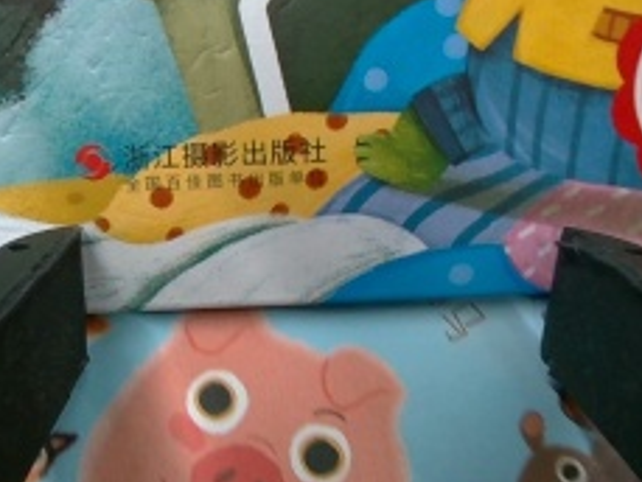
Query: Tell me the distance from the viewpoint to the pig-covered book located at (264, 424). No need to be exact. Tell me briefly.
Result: I'd say 10 cm.
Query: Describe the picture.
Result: Two colorful illustrated book covers, the lower one showing a pink pig on light blue and the upper one bearing Chinese text, are seen between two dark gripper fingers.
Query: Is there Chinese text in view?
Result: Yes, Chinese characters are printed on the upper book.
